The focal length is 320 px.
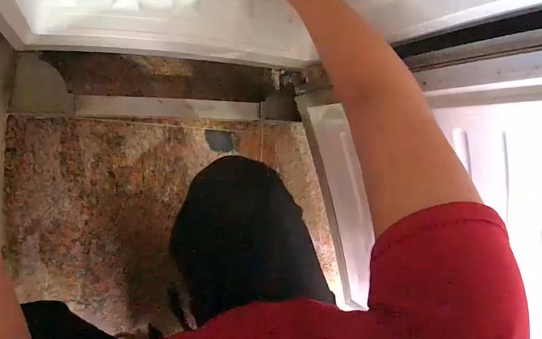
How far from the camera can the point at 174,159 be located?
0.618m

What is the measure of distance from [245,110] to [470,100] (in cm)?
40.4

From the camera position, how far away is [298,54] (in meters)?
0.501

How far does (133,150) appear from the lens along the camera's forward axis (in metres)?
0.576

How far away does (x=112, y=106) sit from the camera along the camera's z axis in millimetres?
460

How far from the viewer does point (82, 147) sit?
0.528 meters

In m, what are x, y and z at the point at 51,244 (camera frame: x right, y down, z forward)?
(-0.425, 0.164, 0.520)

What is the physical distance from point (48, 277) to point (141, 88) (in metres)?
0.449

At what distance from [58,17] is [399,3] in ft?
1.369

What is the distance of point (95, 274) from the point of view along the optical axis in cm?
56.6

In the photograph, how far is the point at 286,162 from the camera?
29.57 inches

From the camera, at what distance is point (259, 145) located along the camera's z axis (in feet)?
2.346

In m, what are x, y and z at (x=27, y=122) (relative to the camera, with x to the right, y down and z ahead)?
(-0.446, -0.079, 0.467)

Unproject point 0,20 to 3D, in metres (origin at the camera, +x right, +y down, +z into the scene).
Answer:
(-0.291, -0.160, 0.230)

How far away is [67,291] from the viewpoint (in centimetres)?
54.3

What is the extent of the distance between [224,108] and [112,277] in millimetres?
414
